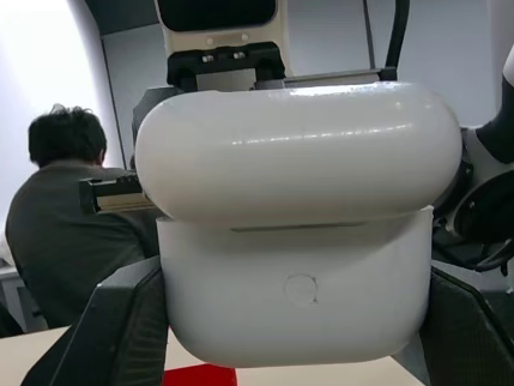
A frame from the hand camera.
Q: More than 0.02 m wide: is that true of the open glossy white plastic case seen at (295,234)?
A: Yes
